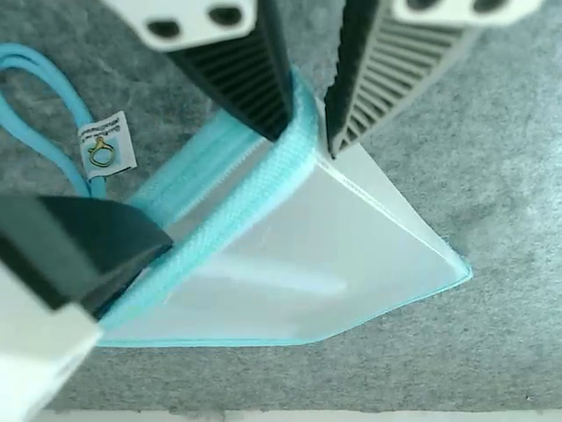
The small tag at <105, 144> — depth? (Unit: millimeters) 214 mm or so.
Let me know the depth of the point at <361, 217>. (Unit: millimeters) Around 169 mm.
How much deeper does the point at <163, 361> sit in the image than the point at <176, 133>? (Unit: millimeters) 123 mm farther.
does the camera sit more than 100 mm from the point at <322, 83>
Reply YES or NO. YES.
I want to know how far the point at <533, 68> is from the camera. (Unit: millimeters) Approximately 189 mm.
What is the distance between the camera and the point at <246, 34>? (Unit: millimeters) The depth is 81 mm.
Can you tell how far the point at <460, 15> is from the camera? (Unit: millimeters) Looks like 70 mm.
